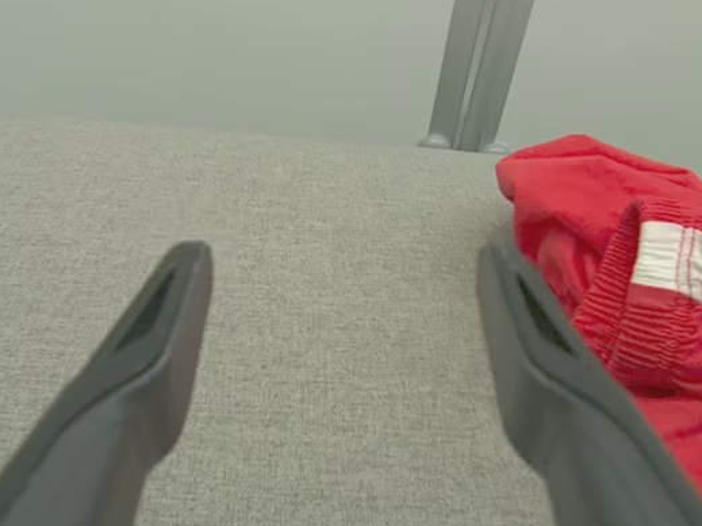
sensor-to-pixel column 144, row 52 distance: 67.6 centimeters
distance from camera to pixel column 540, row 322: 9.4 centimeters
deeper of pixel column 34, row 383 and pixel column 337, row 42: Pixel column 337, row 42
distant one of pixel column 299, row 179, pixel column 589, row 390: Pixel column 299, row 179
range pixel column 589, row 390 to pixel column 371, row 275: 22.2 centimeters
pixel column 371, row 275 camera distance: 30.2 centimeters
